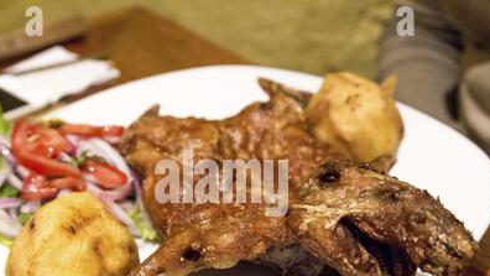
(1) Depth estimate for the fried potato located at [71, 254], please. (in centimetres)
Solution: 47.0
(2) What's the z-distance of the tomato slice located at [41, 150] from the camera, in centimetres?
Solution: 57.6
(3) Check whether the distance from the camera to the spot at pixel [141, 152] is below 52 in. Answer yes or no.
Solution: Yes.
